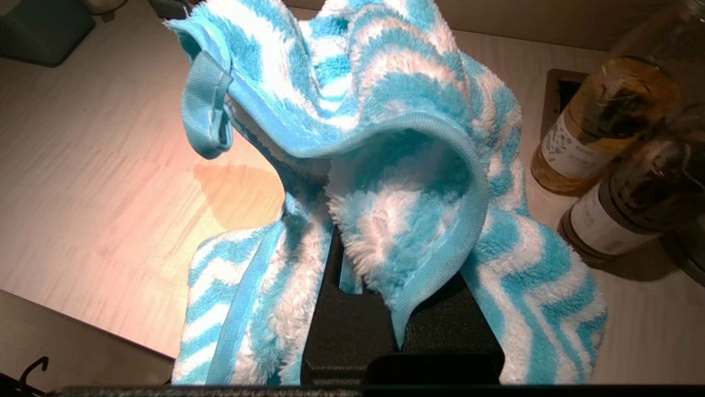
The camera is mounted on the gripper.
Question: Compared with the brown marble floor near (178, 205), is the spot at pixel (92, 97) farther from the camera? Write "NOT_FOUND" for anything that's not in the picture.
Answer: NOT_FOUND

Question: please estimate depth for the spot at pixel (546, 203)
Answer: 401mm or so.

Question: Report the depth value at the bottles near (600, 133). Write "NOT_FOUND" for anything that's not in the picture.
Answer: Approximately 310mm.

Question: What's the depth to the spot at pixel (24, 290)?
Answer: The depth is 396mm.

